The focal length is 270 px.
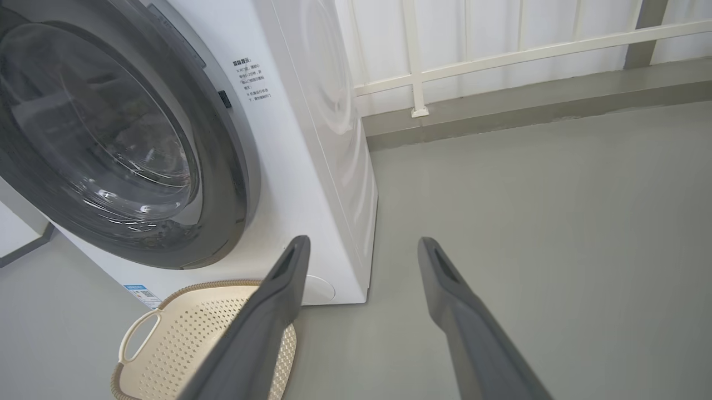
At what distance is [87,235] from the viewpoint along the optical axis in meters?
0.462

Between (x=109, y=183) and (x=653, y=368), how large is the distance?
0.871 meters

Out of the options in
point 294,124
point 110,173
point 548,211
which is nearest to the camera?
point 294,124

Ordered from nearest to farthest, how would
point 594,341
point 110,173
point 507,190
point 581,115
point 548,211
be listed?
point 594,341
point 110,173
point 548,211
point 507,190
point 581,115

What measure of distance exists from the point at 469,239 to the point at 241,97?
53.3 cm

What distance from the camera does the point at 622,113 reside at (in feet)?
2.799

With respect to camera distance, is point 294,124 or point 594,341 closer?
point 294,124

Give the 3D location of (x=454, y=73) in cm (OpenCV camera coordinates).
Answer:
(36.5, -45.8, 99.2)

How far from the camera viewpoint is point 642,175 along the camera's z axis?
2.019 ft

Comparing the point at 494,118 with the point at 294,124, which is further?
the point at 494,118

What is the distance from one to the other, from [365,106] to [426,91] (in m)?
0.253

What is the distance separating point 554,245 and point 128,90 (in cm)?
74.1

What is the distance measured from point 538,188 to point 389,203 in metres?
0.387

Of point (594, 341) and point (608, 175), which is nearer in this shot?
point (594, 341)

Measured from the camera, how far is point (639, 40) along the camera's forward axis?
832 millimetres

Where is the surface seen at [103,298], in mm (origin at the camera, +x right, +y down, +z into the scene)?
(-781, 313, 810)

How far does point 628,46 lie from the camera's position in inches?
35.76

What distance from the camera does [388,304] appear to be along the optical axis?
20.95 inches

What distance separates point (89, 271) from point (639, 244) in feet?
5.250

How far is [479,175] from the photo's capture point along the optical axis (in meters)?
0.795

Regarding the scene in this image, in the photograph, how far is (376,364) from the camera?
1.464 feet

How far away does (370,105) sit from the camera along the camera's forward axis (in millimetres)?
1104

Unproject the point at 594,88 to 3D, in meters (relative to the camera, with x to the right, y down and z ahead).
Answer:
(0.819, -0.376, 0.898)
